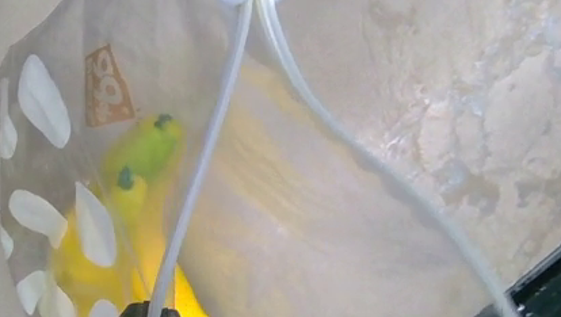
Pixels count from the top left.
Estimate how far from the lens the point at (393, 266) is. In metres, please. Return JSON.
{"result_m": 0.379}

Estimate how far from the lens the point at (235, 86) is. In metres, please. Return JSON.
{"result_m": 0.331}

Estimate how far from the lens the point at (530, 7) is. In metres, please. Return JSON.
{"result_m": 0.393}

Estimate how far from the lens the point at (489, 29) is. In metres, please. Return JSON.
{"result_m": 0.386}

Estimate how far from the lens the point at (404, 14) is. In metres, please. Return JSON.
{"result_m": 0.369}

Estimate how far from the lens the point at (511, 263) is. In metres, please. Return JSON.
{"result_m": 0.406}

